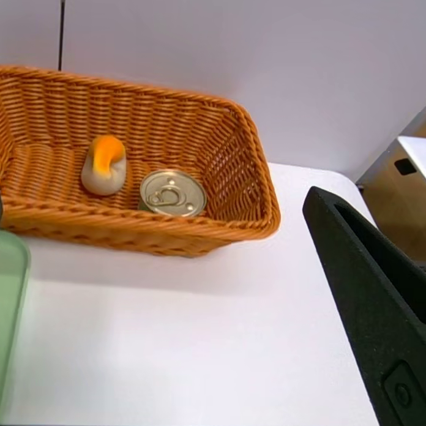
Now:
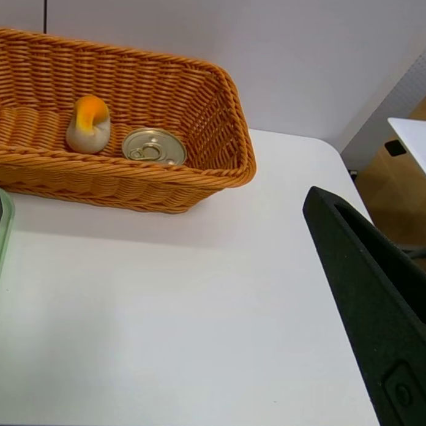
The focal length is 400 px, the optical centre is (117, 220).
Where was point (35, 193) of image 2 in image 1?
[50, 238]
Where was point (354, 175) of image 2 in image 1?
[361, 190]
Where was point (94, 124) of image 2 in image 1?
[111, 165]
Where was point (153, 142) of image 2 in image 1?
[171, 185]
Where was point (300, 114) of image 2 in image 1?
[317, 147]
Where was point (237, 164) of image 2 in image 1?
[261, 213]
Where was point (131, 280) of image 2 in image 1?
[151, 332]
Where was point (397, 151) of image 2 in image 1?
[407, 170]
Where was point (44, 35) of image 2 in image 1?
[59, 72]
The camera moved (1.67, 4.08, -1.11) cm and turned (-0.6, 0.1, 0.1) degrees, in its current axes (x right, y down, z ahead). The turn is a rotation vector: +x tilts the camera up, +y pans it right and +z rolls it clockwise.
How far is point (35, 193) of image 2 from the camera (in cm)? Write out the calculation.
Match in image 1: (50, 238)
Lens distortion: small
With the camera's turn undone = (50, 238) rotated by (0.6, -0.1, -0.1) degrees = (49, 234)
Shift in y = 234 - 193 = 41 px
Pixels from centre = 234 - 220 = 14 px
Depth = (focal length * move down - pixels from centre * move ahead) / shift = (400 * 4.08 - 14 * (-1.11)) / 41 = (1632 - (-15.54)) / 41 = 1647.54 / 41 = 40.2 cm
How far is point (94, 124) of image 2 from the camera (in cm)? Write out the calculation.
Match in image 1: (111, 165)
Lens distortion: small
With the camera's turn undone = (111, 165) rotated by (0.6, -0.1, -0.1) degrees = (110, 161)
Shift in y = 161 - 124 = 37 px
Pixels from centre = 161 - 220 = -59 px
Depth = (focal length * move down - pixels from centre * move ahead) / shift = (400 * 4.08 - (-59) * (-1.11)) / 37 = (1632 - 65.49) / 37 = 1566.51 / 37 = 42.3 cm
